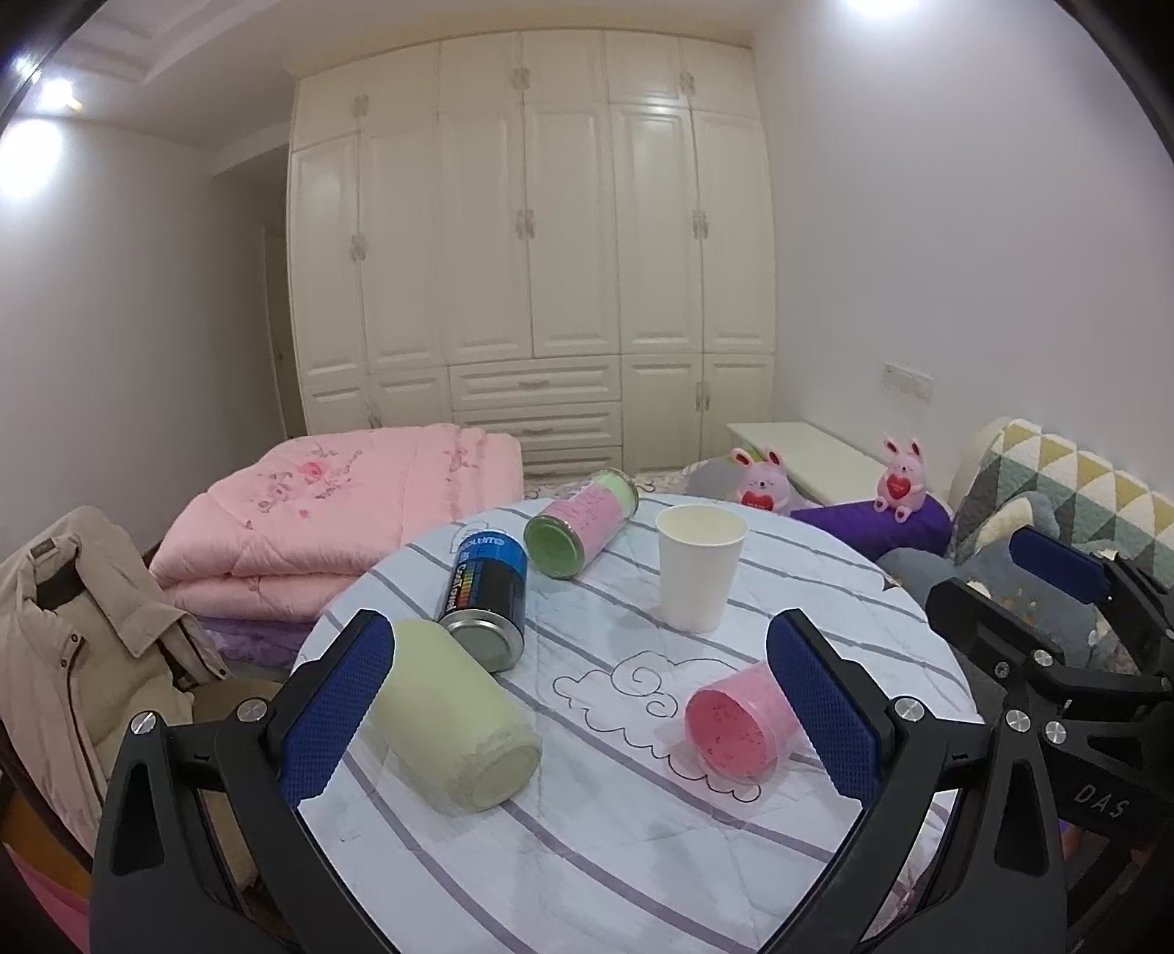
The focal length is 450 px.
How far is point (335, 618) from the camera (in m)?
0.362
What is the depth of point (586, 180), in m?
1.698
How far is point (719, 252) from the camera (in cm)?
184.7
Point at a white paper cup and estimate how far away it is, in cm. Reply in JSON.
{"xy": [695, 584], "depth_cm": 32.1}
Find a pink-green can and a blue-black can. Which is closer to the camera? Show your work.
Pink-green can: at (572, 531), depth ≈ 40.0 cm
Blue-black can: at (483, 610), depth ≈ 29.2 cm
Compare the depths: 29.2 < 40.0
Answer: blue-black can
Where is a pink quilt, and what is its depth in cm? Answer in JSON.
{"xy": [287, 531], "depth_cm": 82.1}
